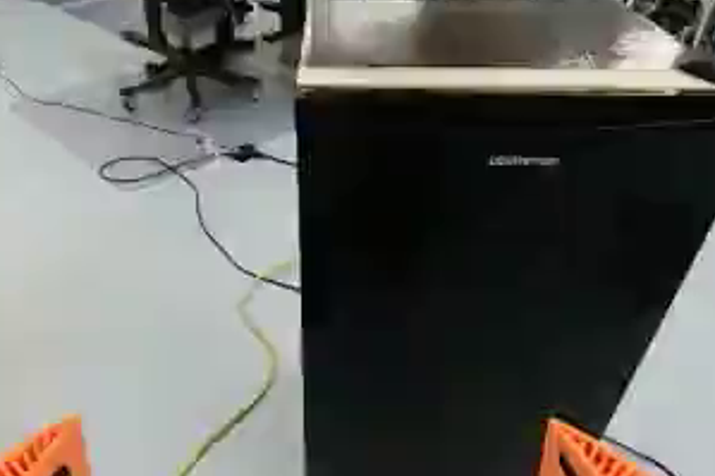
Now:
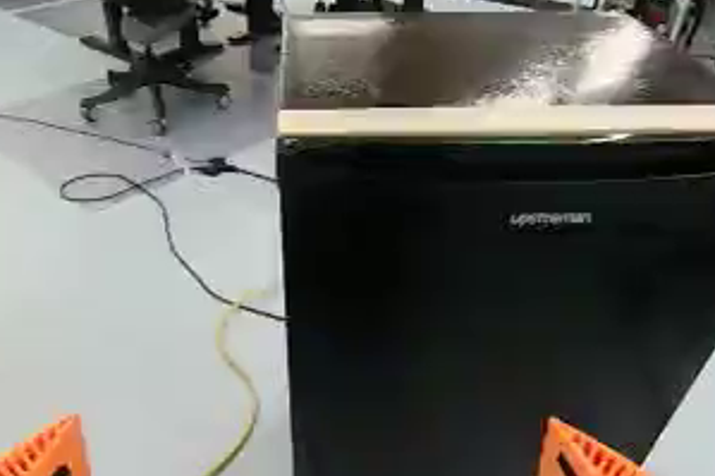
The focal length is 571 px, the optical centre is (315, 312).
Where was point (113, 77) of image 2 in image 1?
[151, 69]
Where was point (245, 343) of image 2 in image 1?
[265, 312]
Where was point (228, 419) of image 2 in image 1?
[247, 378]
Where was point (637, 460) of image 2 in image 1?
[614, 402]
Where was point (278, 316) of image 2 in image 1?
[295, 287]
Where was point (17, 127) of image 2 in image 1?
[60, 114]
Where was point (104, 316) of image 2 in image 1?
[136, 283]
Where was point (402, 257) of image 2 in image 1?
[399, 193]
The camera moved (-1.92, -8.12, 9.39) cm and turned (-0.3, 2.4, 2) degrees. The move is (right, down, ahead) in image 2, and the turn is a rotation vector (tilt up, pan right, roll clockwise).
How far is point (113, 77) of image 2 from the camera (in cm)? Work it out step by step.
Match in image 1: (151, 69)
Lens distortion: small
With the camera's turn undone = (151, 69) rotated by (0.3, -2.4, -2) degrees = (116, 69)
Shift in y = 69 - 77 = -8 px, too small to triangulate
Depth by eye ≈ 257.9 cm
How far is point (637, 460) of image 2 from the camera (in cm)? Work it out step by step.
Match in image 1: (614, 402)
Lens distortion: small
With the camera's turn undone = (614, 402) rotated by (0.3, -2.4, -2) degrees = (587, 387)
Shift in y = 387 - 460 = -73 px
Pixels from centre = 387 - 312 = 75 px
Depth = (focal length · move down - pixels from centre · move ahead) / shift = (571 · (-8.12) - 75 · 9.39) / (-73) = (-4636.52 - 704.25) / (-73) = -5340.77 / (-73) = 73.2 cm
